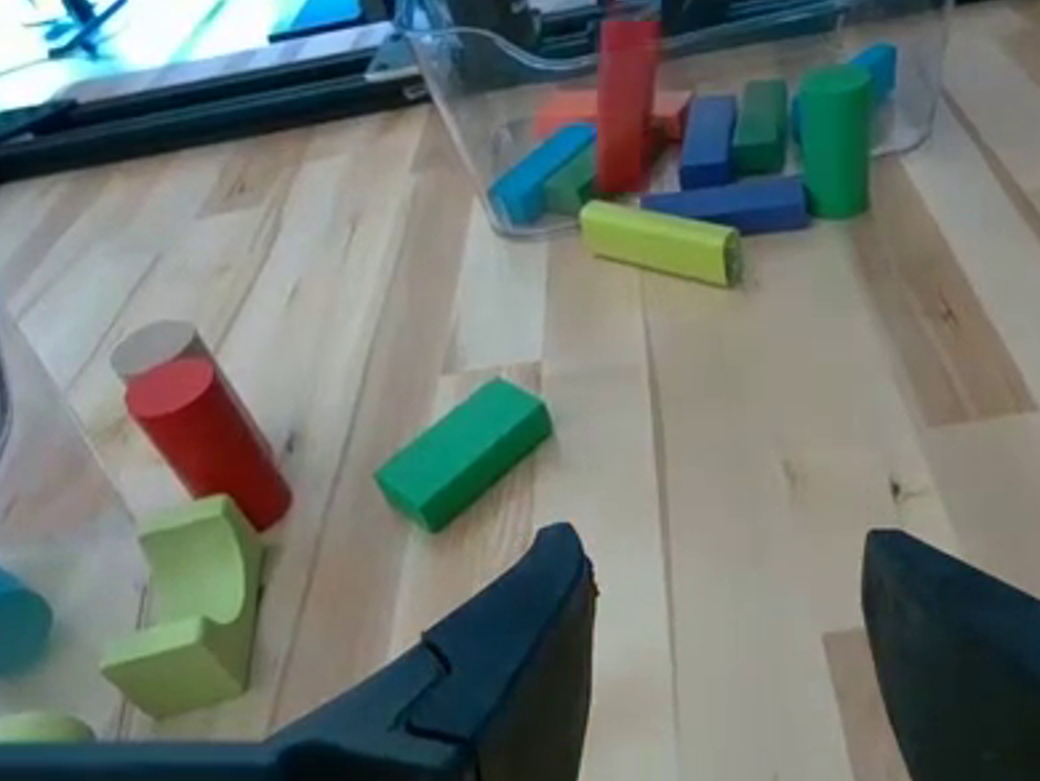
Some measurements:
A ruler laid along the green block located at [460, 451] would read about 6.4 centimeters.
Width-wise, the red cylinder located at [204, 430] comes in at 2.7 centimeters.
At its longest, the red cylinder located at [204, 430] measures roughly 6.6 centimeters.
